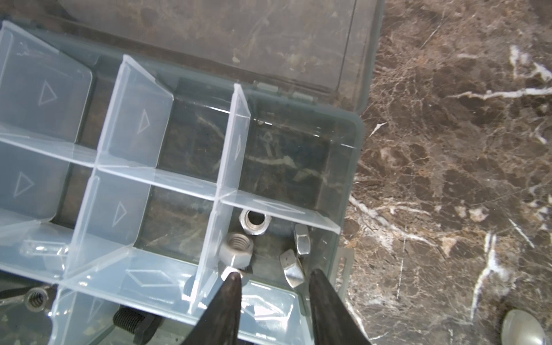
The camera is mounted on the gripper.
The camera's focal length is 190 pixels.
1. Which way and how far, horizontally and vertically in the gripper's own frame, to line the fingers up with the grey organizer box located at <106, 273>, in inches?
left by 4.2 in, down by 0.9 in
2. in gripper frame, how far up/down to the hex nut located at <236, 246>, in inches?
down by 1.1 in
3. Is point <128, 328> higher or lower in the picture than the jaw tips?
lower
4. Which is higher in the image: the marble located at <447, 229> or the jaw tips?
the marble located at <447, 229>
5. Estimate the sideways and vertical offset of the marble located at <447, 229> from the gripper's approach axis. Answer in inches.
right by 5.8 in, down by 1.1 in
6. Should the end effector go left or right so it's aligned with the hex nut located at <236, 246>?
left
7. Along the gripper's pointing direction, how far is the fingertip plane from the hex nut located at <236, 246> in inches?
1.8 in
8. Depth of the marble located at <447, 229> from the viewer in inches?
6.5 in
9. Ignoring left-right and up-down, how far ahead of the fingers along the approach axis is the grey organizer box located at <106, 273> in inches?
0.8 in
